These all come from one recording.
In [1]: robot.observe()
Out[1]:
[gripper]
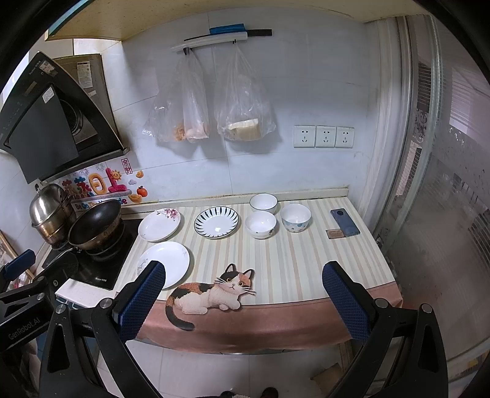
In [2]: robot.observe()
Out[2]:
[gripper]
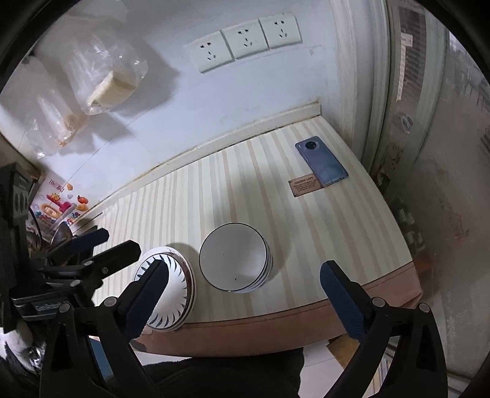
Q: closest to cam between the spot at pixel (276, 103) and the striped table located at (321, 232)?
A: striped table located at (321, 232)
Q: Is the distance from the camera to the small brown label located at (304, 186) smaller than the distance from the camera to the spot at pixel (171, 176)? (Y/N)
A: Y
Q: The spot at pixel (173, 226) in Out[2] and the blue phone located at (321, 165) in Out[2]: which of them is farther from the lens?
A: spot at pixel (173, 226) in Out[2]
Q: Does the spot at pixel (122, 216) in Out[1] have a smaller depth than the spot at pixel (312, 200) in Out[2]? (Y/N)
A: N
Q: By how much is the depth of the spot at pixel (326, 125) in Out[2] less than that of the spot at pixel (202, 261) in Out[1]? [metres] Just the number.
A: 0.143
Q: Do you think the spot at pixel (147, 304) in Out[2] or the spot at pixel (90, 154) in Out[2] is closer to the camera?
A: spot at pixel (147, 304) in Out[2]
